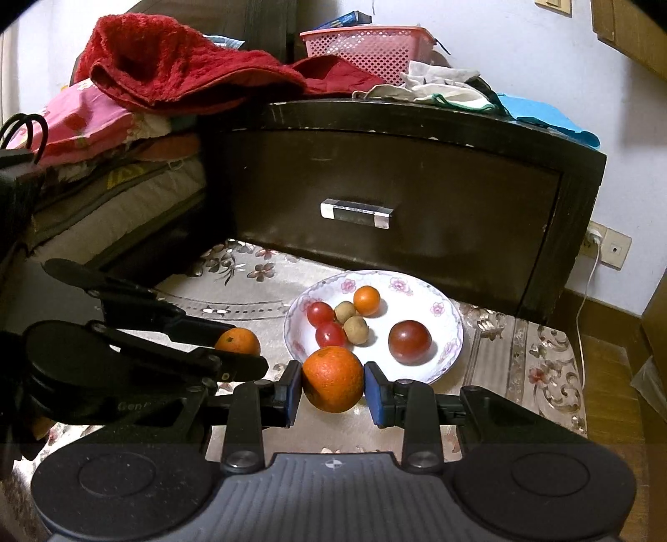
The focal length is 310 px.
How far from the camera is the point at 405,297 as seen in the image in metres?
0.36

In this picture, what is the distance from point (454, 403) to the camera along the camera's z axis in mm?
86

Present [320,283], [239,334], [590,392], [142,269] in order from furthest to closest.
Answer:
[590,392], [142,269], [320,283], [239,334]

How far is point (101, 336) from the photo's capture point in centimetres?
10.2

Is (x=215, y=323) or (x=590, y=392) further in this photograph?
(x=590, y=392)

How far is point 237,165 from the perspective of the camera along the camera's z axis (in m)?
0.41

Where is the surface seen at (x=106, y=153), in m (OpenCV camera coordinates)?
(-0.307, -0.187, 0.297)

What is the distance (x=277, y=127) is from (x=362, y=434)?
0.36m

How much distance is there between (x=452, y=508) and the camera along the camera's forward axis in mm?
41

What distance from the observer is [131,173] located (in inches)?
13.57

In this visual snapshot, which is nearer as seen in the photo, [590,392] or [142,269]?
[142,269]

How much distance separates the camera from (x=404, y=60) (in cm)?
41.1

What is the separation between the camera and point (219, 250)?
0.48m

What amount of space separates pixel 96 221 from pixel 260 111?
0.26 metres

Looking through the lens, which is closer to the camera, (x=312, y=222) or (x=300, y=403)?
(x=300, y=403)

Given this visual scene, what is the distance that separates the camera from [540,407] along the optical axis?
0.23 metres

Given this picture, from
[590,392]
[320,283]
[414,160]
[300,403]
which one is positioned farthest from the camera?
[590,392]

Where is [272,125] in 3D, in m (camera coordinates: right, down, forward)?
(-0.081, -0.214, 0.346)

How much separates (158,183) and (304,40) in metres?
0.39

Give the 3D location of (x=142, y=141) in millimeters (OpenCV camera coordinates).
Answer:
(-283, -223, 347)

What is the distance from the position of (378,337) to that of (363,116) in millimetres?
239

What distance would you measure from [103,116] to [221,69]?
172 millimetres

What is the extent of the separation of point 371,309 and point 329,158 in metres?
0.18
